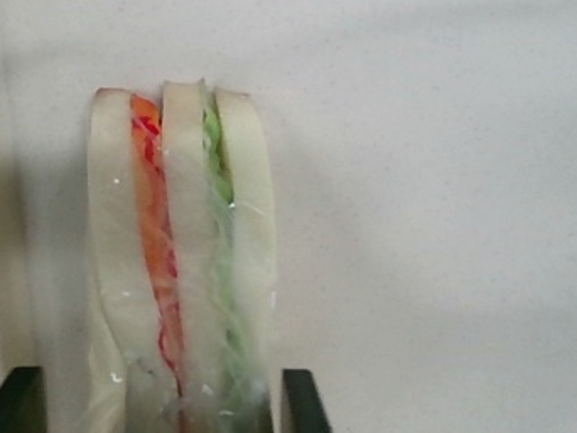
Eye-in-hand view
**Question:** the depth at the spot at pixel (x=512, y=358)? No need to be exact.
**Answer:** 23 centimetres

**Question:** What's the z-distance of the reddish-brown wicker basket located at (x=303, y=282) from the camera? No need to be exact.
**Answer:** not found

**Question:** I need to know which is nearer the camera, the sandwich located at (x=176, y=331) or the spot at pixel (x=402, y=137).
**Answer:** the sandwich located at (x=176, y=331)

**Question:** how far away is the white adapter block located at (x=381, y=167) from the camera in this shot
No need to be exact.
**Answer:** not in the image

